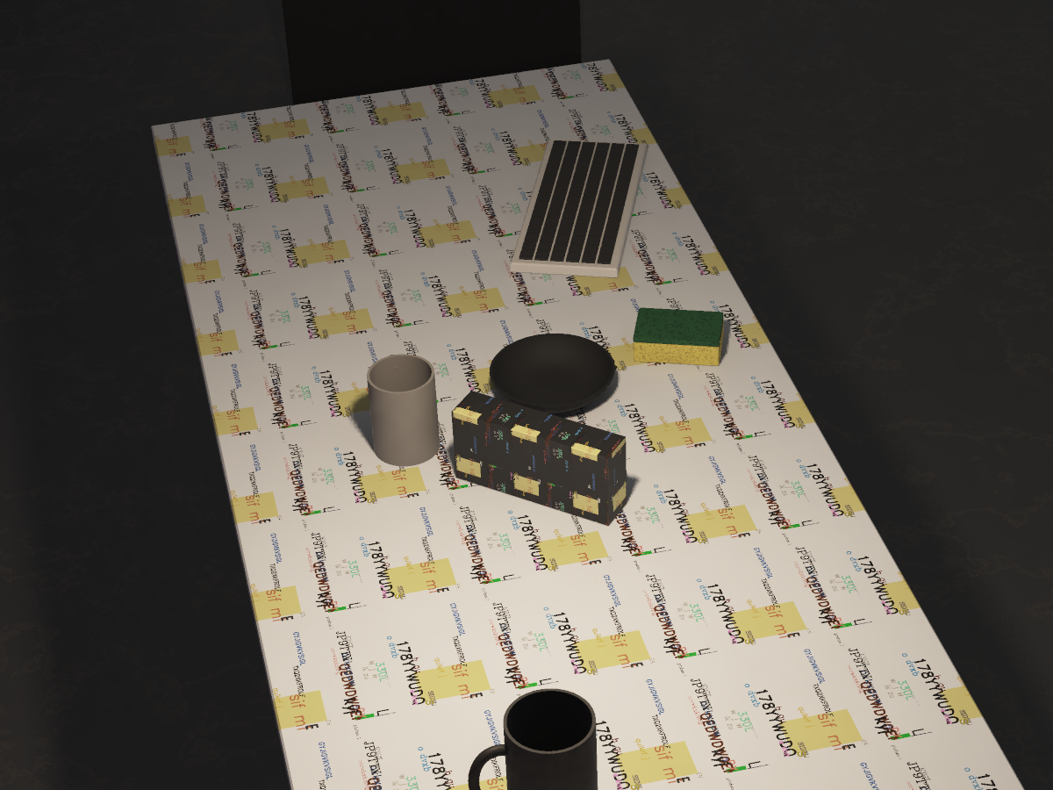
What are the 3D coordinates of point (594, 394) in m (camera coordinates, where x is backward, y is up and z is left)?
(-2.536, 0.000, -0.074)

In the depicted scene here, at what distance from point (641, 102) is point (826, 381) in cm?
100.5

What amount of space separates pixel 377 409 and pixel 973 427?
60.77 inches

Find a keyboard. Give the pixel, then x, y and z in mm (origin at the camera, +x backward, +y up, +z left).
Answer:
(580, 209), at (-2876, 230, -67)

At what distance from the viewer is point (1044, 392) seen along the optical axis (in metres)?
3.801

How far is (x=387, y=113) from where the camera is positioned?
3.125 metres

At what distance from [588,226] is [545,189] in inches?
4.01

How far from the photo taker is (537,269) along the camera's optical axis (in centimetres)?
278.7

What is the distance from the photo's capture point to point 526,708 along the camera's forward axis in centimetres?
205.3

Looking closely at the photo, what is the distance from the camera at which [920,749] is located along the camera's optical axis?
2126mm

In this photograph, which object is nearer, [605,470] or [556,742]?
[556,742]

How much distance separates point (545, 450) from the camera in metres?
2.387

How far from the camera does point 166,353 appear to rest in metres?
3.987

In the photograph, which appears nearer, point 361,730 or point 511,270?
point 361,730

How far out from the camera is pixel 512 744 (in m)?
2.004

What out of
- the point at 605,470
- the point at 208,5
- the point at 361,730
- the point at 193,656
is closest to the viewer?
the point at 361,730

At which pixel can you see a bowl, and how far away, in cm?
(552, 371), 262.1 cm

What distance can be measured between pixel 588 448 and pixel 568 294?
1.402 feet

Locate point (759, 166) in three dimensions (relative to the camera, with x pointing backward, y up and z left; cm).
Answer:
(-441.8, 43.6, -44.4)
